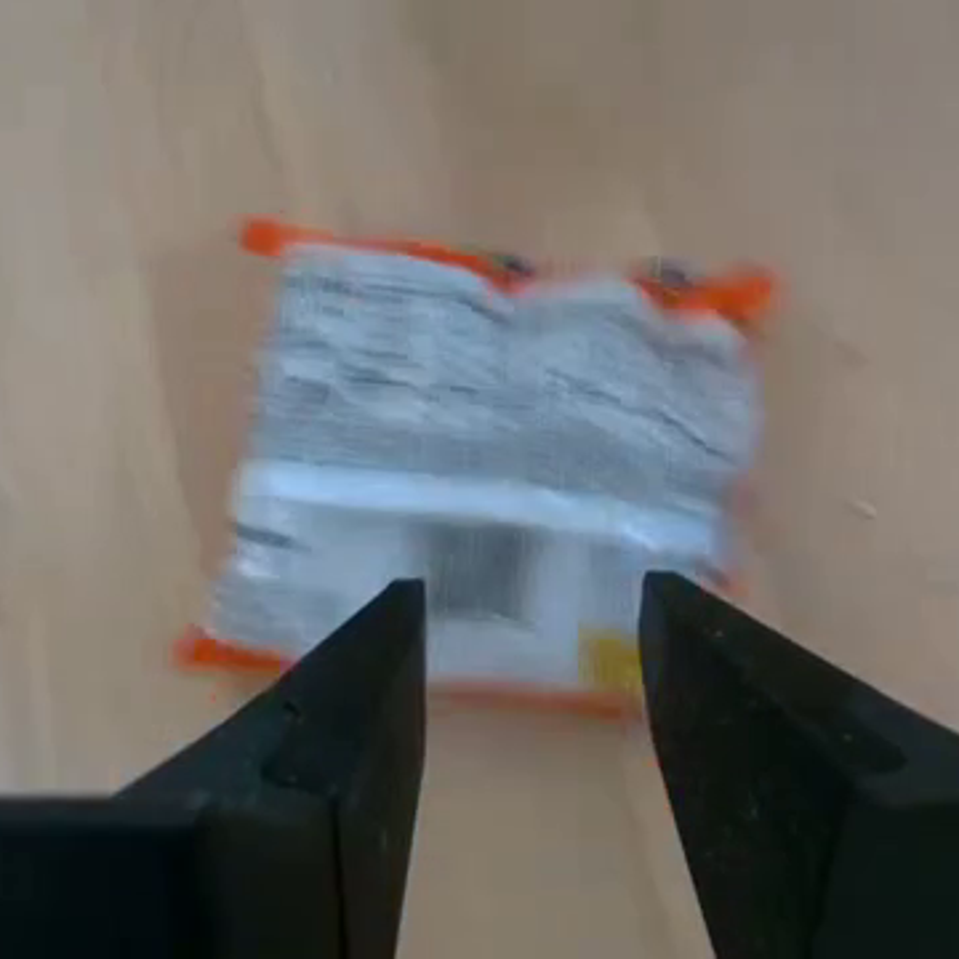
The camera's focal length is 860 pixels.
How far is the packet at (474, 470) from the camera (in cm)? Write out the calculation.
Actual size ≈ 11.2 cm
Edge pixels: (252, 436), (726, 510)
Apparent size = √((726 - 252)² + (510 - 436)²) = 480 px
Distance = focal length × actual size / apparent size = 860 × 11.2 / 480 = 20.1 cm
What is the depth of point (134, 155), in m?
0.26
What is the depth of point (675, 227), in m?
0.23
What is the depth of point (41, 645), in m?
0.24
